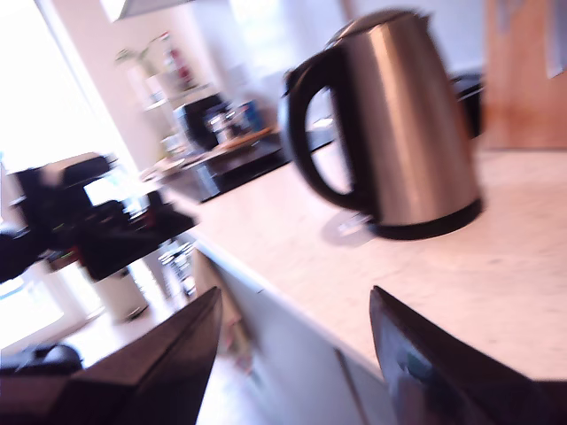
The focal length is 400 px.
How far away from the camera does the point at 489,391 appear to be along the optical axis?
6.8 cm

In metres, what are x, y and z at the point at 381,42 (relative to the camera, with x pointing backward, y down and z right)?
(-0.420, -0.176, 0.096)

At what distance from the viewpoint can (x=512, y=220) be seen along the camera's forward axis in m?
0.446

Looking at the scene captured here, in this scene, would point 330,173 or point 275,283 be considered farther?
point 330,173

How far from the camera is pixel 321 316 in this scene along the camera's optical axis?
399 mm

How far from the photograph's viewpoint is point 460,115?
46.5 centimetres

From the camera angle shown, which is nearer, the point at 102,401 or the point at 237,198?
the point at 102,401

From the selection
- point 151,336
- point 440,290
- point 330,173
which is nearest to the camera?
point 151,336

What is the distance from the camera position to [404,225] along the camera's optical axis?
476 mm

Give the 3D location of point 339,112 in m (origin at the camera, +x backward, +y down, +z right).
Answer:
(-0.462, -0.114, 0.058)

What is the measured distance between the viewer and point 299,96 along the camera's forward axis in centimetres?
42.5

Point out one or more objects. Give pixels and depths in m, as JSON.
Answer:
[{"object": "kettle", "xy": [399, 124], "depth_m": 0.440}]

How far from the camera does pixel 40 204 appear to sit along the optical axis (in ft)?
1.502

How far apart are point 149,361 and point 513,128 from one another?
67.5cm

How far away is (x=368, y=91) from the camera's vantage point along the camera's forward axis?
43.6cm

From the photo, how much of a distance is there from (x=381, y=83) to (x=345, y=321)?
250 mm

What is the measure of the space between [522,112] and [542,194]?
188 mm

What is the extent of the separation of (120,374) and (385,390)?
0.926 feet
